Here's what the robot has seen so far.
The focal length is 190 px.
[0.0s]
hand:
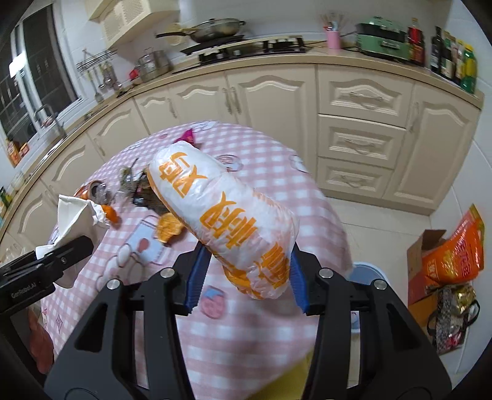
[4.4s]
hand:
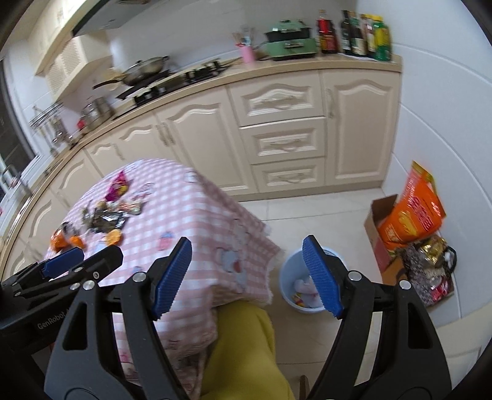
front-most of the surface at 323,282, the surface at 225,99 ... surface at 323,282
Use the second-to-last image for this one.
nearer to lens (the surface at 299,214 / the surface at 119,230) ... surface at 299,214
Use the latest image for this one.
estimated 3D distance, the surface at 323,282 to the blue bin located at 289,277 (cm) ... 68.8
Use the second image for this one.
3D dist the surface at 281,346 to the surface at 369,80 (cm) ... 118.6
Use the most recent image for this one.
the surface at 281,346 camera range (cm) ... 58.2
